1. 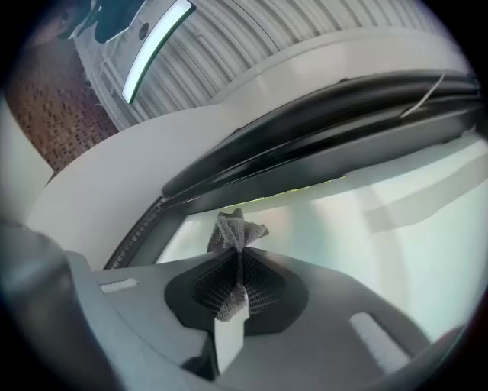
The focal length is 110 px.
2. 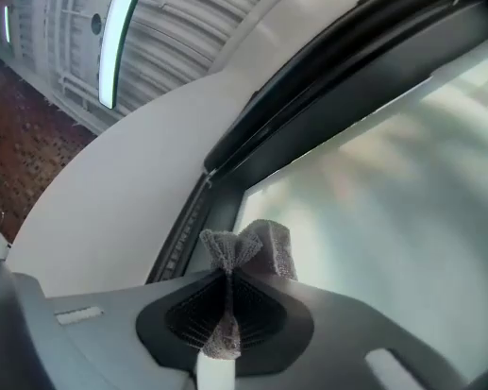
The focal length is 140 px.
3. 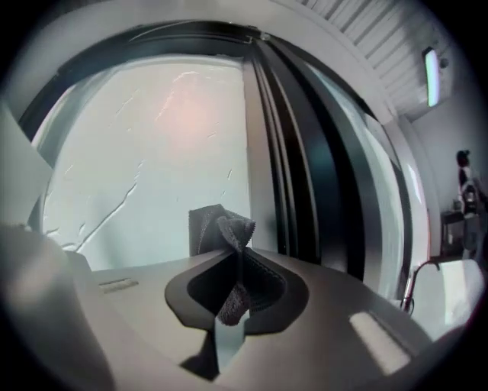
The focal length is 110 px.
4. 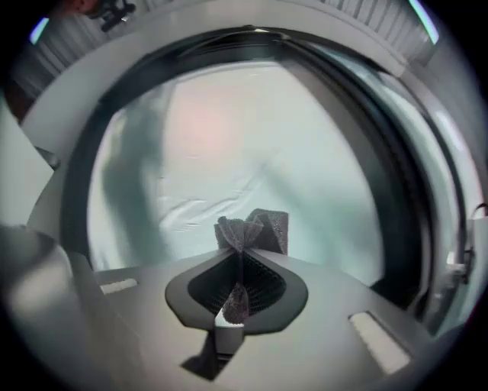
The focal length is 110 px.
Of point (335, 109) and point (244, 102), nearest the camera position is point (335, 109).
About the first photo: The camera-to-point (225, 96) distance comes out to nine hundred fifty-one millimetres.
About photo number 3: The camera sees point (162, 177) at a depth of one hundred thirteen millimetres.
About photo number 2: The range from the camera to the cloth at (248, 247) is one hundred seven millimetres.
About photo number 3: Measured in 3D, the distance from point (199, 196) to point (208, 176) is twenty-six millimetres.
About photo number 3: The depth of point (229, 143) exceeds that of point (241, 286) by fifty millimetres.
